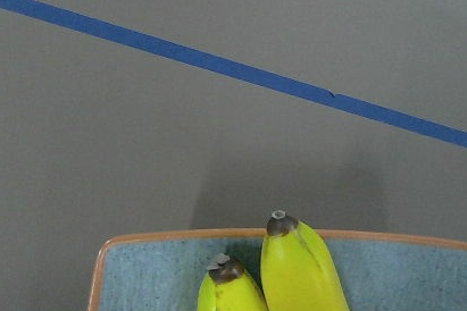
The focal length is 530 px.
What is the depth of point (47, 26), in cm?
31.1
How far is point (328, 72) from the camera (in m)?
0.346
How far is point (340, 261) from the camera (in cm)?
28.2
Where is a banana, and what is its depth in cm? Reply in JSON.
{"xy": [301, 284], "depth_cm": 24.8}
